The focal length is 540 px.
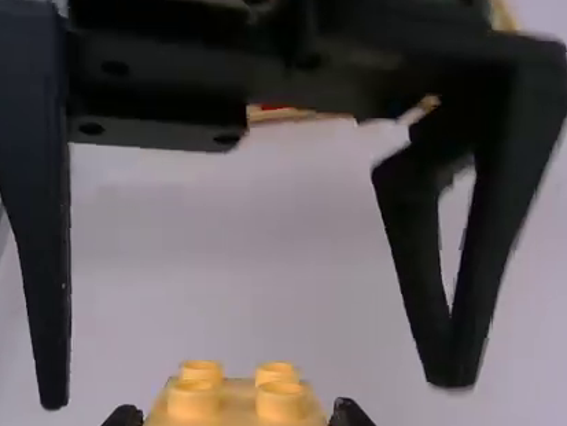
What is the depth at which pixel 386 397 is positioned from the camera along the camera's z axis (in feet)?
1.11

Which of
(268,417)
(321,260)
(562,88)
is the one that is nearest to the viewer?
(268,417)

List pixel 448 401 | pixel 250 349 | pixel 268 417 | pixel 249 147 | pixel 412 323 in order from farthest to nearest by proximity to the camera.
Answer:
1. pixel 249 147
2. pixel 250 349
3. pixel 448 401
4. pixel 412 323
5. pixel 268 417

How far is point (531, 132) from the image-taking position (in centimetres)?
13.3

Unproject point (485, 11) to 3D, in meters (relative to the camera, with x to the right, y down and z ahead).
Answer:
(0.047, -0.047, 0.133)

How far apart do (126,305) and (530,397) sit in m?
0.27

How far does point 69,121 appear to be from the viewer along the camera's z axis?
14.0cm

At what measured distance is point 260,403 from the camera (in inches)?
3.57

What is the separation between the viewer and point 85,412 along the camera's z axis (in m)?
0.34

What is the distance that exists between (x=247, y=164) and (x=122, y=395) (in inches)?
8.58

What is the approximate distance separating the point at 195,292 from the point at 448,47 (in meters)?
0.30

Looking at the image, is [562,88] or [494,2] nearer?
[562,88]

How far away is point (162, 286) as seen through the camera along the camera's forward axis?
1.308ft

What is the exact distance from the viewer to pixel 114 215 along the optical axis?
1.461 feet

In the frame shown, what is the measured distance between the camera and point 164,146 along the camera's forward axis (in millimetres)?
161

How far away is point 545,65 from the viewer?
5.24 inches

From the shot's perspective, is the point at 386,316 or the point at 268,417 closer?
the point at 268,417

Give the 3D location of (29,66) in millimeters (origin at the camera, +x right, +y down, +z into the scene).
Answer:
(-45, -26, 93)

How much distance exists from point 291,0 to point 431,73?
38 millimetres

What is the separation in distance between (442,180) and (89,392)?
28.9 cm

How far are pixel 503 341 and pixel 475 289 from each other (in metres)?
0.25

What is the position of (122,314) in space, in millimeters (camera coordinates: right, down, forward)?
(-119, 75, 387)

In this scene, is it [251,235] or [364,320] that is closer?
[364,320]
